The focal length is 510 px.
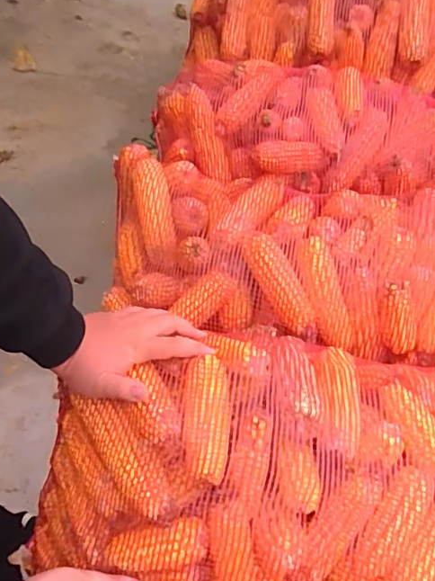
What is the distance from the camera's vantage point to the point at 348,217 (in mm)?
749

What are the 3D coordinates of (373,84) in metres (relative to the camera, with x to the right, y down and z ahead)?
(0.258, -0.340, 0.874)

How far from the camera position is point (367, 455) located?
526mm

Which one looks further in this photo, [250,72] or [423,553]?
[250,72]

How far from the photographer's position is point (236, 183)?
0.830 meters

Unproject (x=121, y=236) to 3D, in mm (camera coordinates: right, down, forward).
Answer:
(-150, -81, 803)

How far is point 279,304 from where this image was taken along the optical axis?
69.1cm

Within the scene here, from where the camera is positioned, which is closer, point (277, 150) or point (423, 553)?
point (423, 553)

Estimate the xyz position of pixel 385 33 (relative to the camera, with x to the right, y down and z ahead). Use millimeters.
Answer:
(307, -467, 971)

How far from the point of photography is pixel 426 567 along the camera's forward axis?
487 millimetres

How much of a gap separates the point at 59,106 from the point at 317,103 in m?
1.393

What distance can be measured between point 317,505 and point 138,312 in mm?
291

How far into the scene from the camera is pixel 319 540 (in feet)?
1.684

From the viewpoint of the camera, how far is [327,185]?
2.830ft

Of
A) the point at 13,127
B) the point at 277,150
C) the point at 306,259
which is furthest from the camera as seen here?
the point at 13,127

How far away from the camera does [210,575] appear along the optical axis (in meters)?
0.498

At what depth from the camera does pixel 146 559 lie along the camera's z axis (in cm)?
49.8

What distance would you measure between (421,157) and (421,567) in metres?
0.617

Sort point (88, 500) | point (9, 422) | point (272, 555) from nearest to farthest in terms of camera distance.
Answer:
point (272, 555) → point (88, 500) → point (9, 422)

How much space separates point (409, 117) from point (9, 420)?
1.178 m

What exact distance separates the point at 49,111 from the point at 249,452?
1812mm

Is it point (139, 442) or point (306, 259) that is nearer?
point (139, 442)

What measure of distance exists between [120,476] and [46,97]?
1.810m
